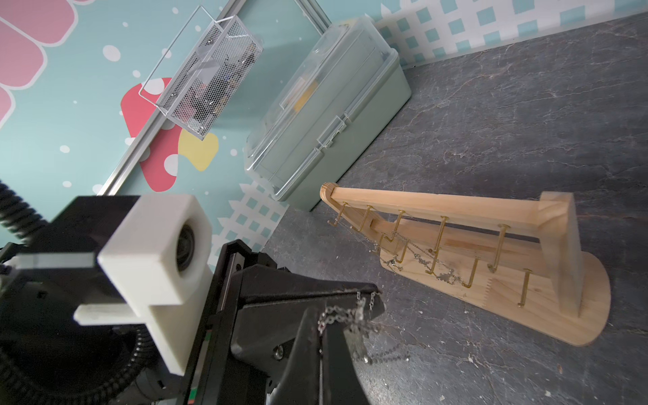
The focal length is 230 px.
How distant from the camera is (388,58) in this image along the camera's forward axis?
1.612 ft

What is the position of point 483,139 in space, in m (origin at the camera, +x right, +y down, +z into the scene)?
(0.281, -0.089, 0.386)

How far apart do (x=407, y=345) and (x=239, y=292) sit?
0.294 meters

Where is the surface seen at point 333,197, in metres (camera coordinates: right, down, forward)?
(0.019, 0.001, 0.293)

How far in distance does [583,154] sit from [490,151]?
101 millimetres

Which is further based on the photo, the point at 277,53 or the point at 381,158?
the point at 277,53

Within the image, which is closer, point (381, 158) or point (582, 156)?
point (582, 156)

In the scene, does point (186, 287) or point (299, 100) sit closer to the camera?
point (186, 287)

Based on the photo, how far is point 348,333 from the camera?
91 millimetres

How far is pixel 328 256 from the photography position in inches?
20.13

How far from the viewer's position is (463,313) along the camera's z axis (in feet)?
0.964

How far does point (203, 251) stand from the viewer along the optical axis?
99mm

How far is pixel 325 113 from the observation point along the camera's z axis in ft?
1.721

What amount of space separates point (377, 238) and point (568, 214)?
0.235 metres

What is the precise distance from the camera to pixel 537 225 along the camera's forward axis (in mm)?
135

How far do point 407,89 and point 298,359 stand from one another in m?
0.591

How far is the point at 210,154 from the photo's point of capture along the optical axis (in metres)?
0.667
